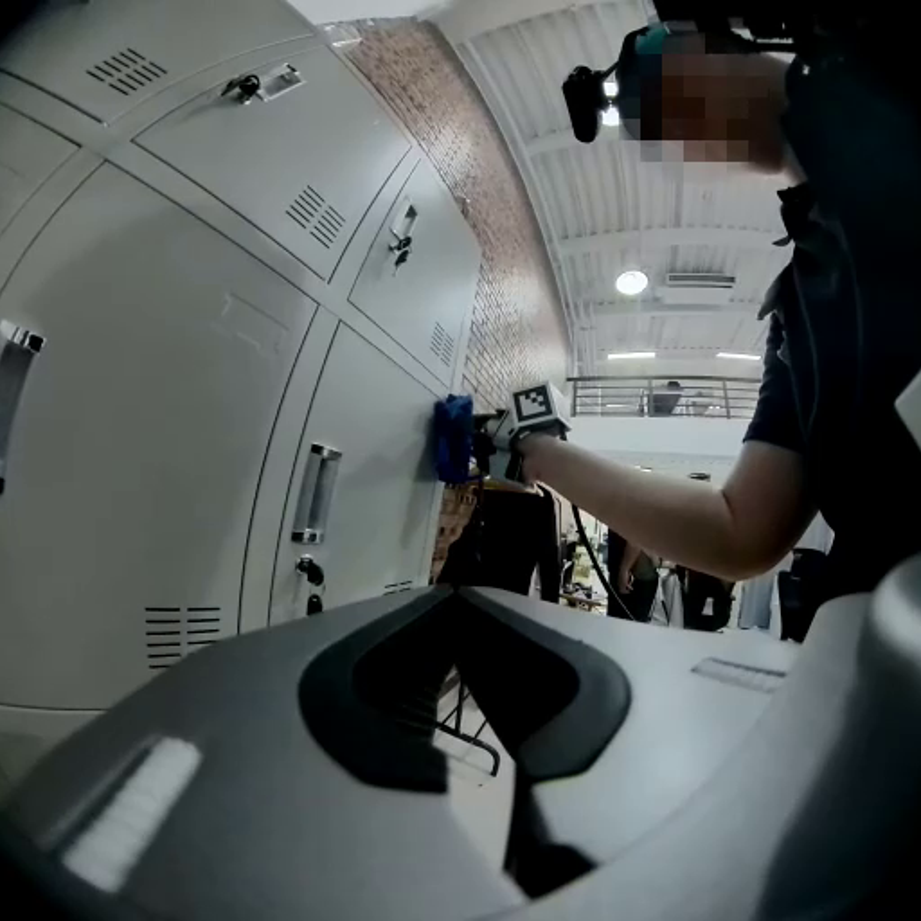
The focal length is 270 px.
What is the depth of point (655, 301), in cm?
364.0
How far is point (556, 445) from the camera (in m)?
0.379
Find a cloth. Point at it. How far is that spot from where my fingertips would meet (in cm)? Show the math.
Where the fingertips would meet: pixel (471, 582), depth: about 11.0 cm
Cloth: pixel (452, 439), depth: about 48.0 cm
Ahead = object depth - fingertip depth = 48.0 - 11.0 = 37.0 cm
Right of the fingertips: about -0.9 cm
Down from the fingertips: about -8.5 cm
Distance = sqrt(ahead^2 + right^2 + down^2) = sqrt(37.0^2 + (-0.9)^2 + (-8.5)^2) = 38.0 cm
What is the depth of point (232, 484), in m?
0.197
